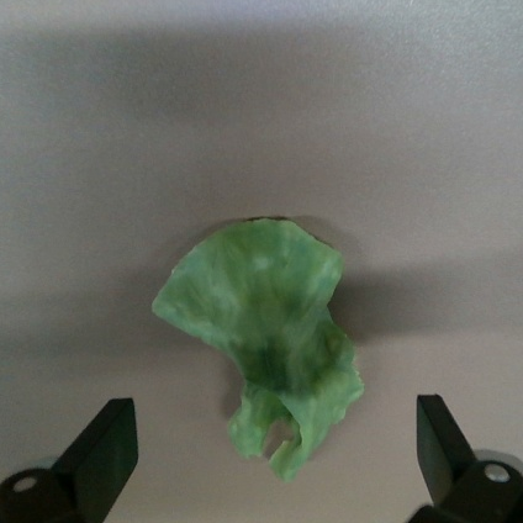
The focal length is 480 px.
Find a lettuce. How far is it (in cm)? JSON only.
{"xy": [269, 344], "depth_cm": 18.7}
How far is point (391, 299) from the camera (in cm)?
20.2
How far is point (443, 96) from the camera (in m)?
0.170
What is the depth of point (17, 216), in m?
0.190
